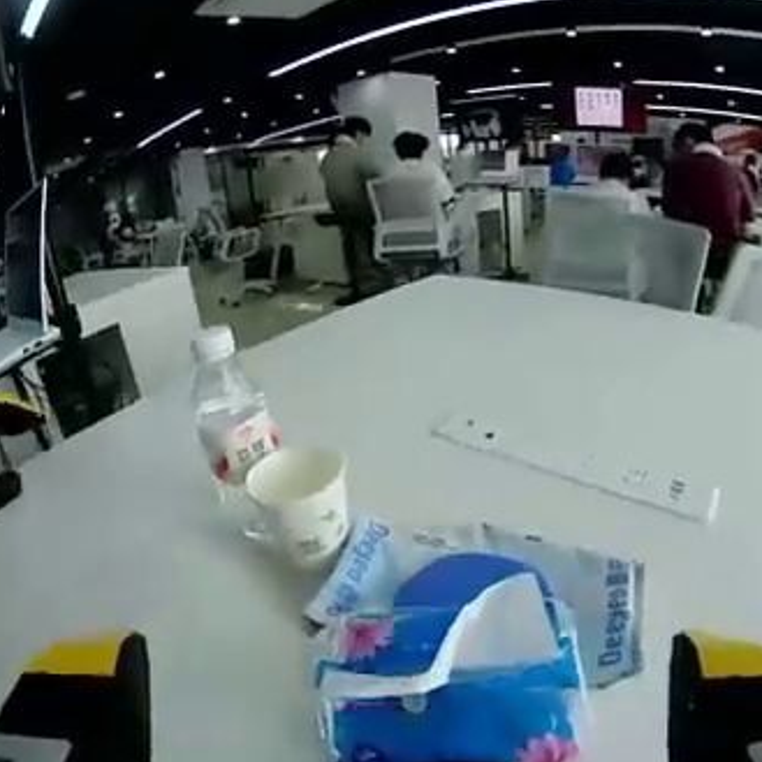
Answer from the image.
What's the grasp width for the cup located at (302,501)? 6.5 centimeters
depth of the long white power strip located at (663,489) 40.3 centimeters
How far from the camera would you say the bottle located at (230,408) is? 35.8 centimeters
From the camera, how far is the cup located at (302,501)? 32.6 centimeters
